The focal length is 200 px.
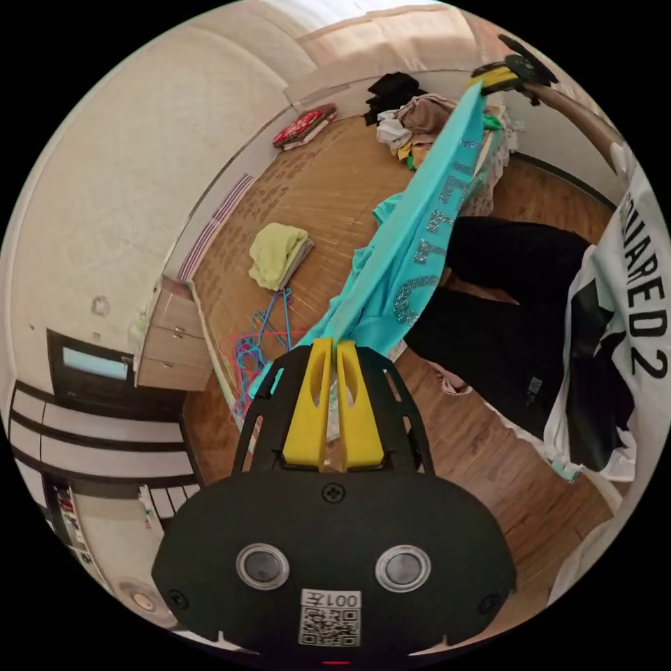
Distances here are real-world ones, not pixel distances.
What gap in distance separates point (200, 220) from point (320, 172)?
1327mm

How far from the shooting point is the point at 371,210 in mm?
602

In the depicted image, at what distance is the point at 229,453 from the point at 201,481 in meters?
1.025

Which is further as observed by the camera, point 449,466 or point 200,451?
point 200,451

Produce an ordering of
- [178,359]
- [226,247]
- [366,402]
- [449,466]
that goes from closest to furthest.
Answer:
1. [366,402]
2. [449,466]
3. [226,247]
4. [178,359]

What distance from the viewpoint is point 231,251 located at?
46.73 inches

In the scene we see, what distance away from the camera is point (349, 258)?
23.35 inches

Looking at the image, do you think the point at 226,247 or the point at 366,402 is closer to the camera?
the point at 366,402

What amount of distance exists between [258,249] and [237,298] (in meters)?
0.317

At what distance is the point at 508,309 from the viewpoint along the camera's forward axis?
284mm

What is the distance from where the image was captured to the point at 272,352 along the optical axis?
682mm

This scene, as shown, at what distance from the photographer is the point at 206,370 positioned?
1931 mm

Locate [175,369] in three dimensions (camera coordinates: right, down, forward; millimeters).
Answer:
(-1727, 302, 1635)

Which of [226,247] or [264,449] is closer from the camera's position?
[264,449]

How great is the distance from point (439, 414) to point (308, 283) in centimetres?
82.3

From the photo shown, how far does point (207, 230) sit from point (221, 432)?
6.595 ft

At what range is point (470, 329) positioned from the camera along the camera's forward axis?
316 millimetres

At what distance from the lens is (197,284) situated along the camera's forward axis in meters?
1.472

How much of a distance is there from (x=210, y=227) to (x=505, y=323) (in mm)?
2219

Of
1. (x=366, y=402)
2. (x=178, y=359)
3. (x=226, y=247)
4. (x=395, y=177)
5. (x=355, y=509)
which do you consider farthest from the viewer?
(x=178, y=359)

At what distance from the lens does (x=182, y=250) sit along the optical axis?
143.0cm

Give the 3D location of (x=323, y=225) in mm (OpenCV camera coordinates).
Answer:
(-64, -462, 713)

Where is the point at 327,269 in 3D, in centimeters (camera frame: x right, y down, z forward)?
(-3.9, -23.9, 63.6)
